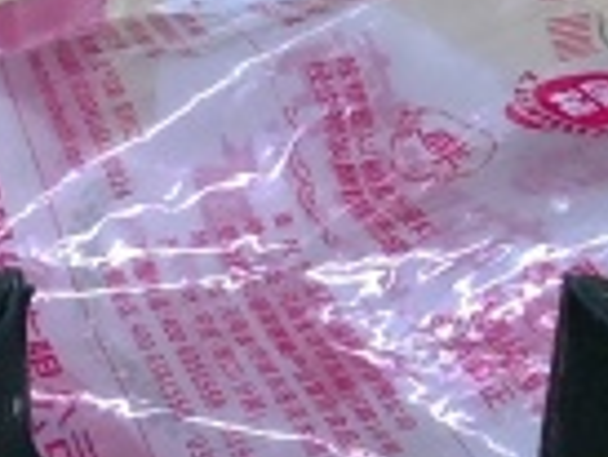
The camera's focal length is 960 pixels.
**Of the spot at 68,197 and the spot at 419,6, which lies nearer to the camera?**
the spot at 68,197

**How far is it from the bag @ 246,326 over to the spot at 579,11? Report lengths in inches.**
4.0 in

**what depth is the bag @ 246,326 at
Report lengths in inches.**
5.8 in

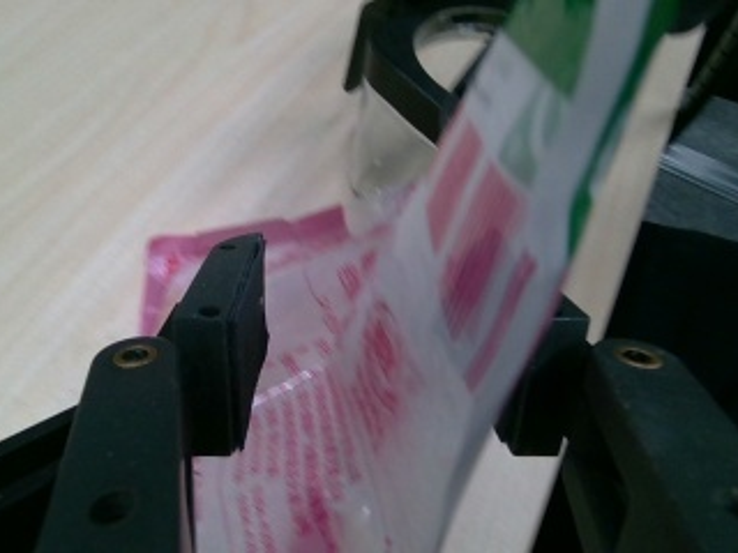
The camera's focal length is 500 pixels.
**Of the spot at 40,123 and the spot at 134,326, which lies nearer to the camera?**
the spot at 134,326

**How far is it from the spot at 100,388 over to the spot at 134,326? Report lengths in inches.**
5.7 in

**what depth is the spot at 74,120 at
Report lengths in inches.**
9.6 in

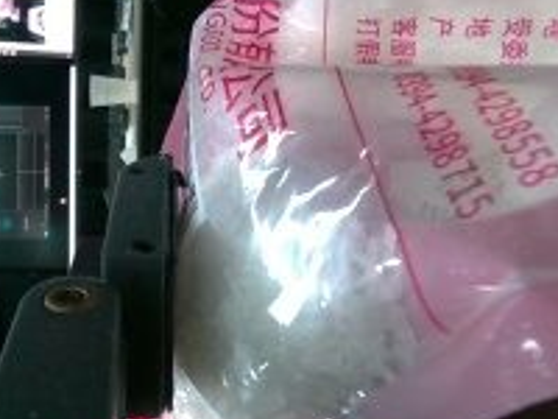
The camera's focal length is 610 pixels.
**Of the spot at 369,277 and the spot at 65,96, which lies nearer to the camera?**
the spot at 369,277

**How far is it from the spot at 383,367 over to the spot at 269,258? Report lengths in inches.**
0.8 in

**what depth is the spot at 456,291 at
Report lengths in inches.**
2.6 in

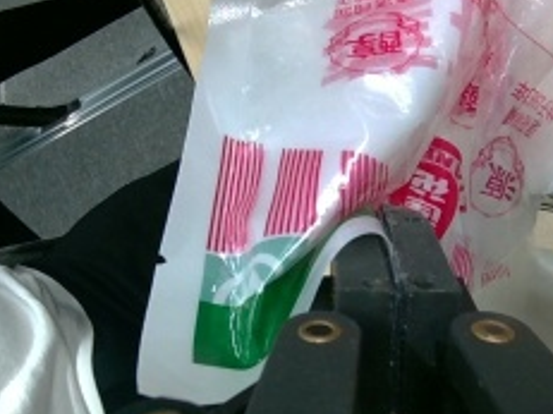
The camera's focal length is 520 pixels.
**Of the spot at 377,94 and the spot at 106,149, which lies nearer to the camera?**
the spot at 377,94

**How far is it from the spot at 120,120 over to the spot at 75,53? Report lengths in inches.**
14.2 in

**what depth is the spot at 154,144 at
Report lengths in inches.**
50.6 in

